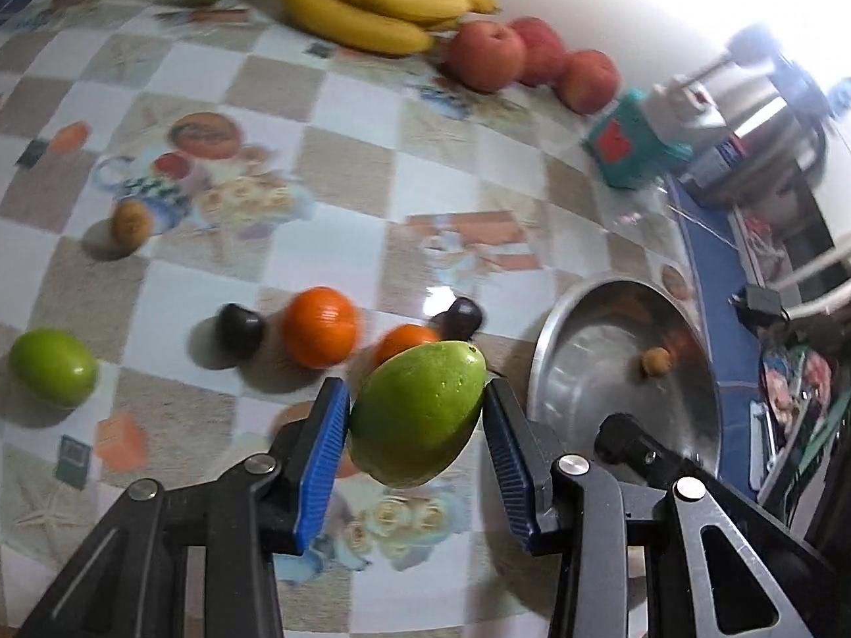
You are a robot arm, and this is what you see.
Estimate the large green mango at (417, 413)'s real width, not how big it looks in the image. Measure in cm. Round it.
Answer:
3 cm
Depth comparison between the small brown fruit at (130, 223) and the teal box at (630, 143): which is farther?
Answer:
The teal box
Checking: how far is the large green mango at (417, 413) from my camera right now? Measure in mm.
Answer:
105 mm
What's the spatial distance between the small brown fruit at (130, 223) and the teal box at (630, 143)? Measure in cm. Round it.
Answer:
41 cm
